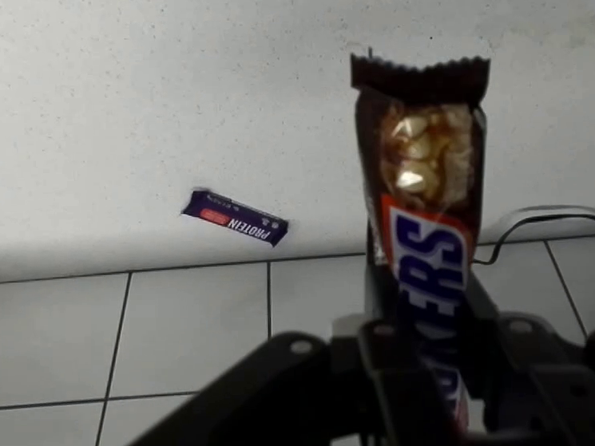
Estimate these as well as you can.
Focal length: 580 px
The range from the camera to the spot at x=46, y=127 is six hundred seventy millimetres.
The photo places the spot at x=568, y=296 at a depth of seven hundred seventy-six millimetres.
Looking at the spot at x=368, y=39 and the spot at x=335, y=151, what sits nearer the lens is the spot at x=368, y=39.
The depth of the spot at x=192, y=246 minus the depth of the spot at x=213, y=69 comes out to two hundred four millimetres.
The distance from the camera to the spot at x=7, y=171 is seven hundred fifteen millimetres.
